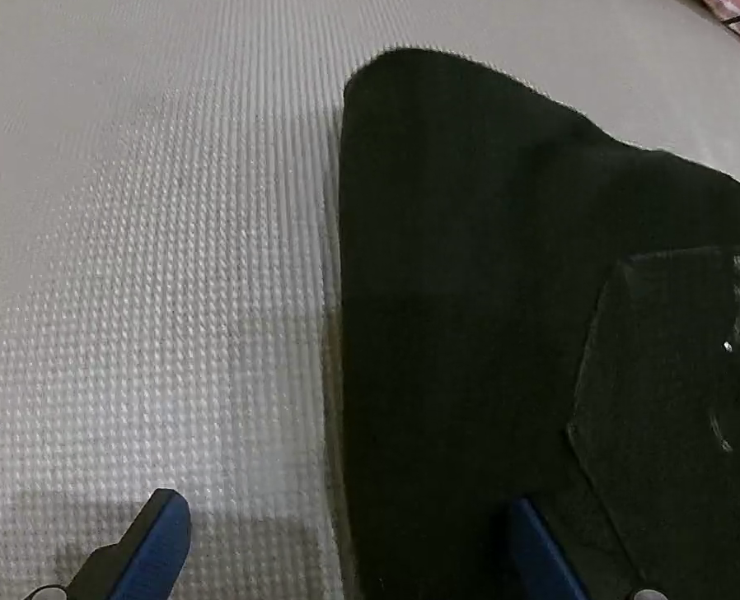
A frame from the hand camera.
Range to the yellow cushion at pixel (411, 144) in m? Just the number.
yellow cushion not visible
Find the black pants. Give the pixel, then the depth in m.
(494, 340), 0.133 m
